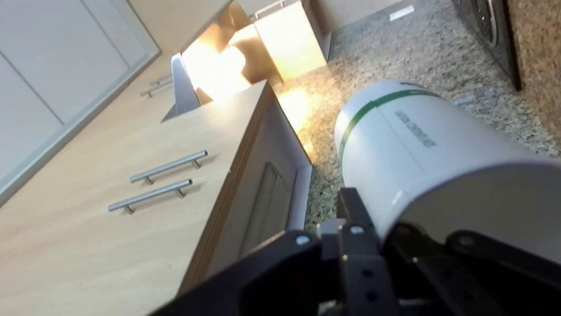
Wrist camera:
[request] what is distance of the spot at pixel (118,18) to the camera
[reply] 2224 mm
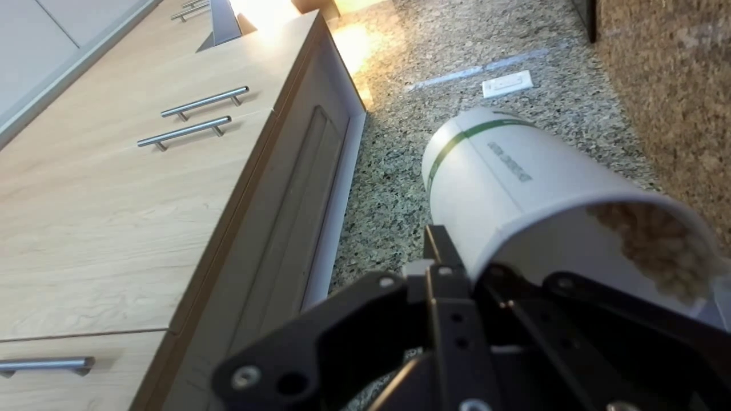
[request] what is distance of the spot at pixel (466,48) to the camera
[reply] 1291 mm
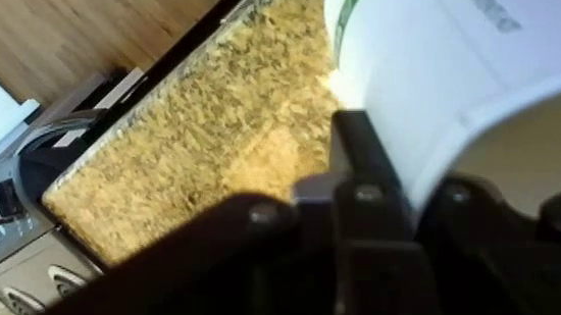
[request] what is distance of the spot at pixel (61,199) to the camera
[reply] 969 mm
